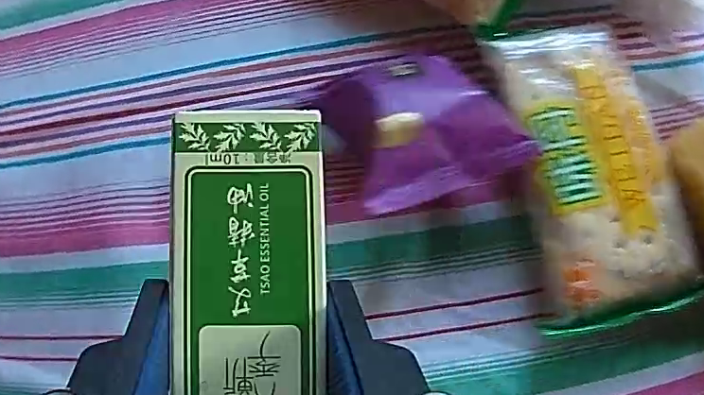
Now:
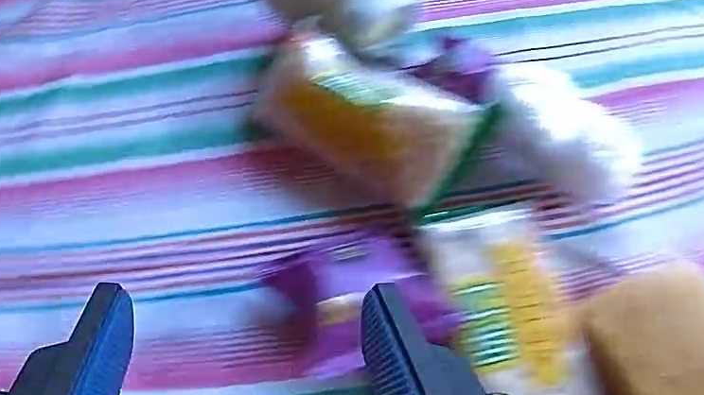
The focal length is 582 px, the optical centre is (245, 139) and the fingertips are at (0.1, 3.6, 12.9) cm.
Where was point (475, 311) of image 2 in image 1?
[553, 140]
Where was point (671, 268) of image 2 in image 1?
out of view
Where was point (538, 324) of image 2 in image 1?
[623, 159]
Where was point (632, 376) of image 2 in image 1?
out of view
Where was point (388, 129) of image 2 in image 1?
out of view
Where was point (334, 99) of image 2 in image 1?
out of view
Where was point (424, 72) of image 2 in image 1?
out of view
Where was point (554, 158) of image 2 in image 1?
out of view
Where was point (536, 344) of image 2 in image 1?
[621, 183]
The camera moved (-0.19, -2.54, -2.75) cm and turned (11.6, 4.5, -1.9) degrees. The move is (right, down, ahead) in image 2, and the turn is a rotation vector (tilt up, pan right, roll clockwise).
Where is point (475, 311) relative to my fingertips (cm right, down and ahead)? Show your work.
Match in image 1: (553, 140)
Lens distortion: too large to triangulate
Estimated depth ≈ 18.9 cm
Right of the camera ≈ 8.2 cm
Down from the camera ≈ 6.1 cm
Offset = (right, down, depth) − fingertips = (8.2, 6.1, 18.9) − (0.1, 3.6, 12.9) = (8.1, 2.5, 6.0) cm
Between the fingers? no
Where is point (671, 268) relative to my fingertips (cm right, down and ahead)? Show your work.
Match in image 1: out of view, so can't triangulate
Estimated depth ≈ 17.3 cm
Right of the camera ≈ 16.1 cm
Down from the camera ≈ 4.9 cm
Offset = (right, down, depth) − fingertips = (16.1, 4.9, 17.3) − (0.1, 3.6, 12.9) = (16.0, 1.3, 4.4) cm
Between the fingers? no
